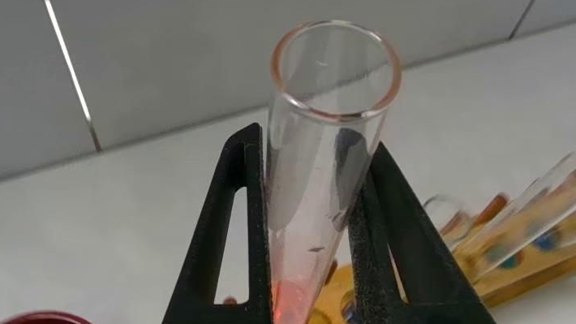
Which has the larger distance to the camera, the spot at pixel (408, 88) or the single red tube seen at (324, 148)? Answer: The spot at pixel (408, 88).
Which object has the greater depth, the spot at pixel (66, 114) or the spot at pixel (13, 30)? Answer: The spot at pixel (66, 114).
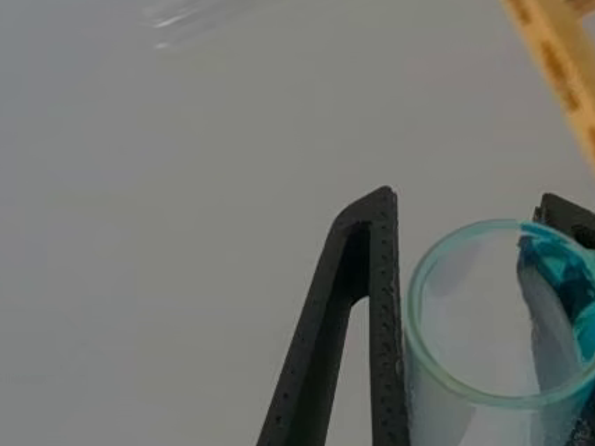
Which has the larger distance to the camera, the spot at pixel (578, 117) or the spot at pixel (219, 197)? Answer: The spot at pixel (219, 197).
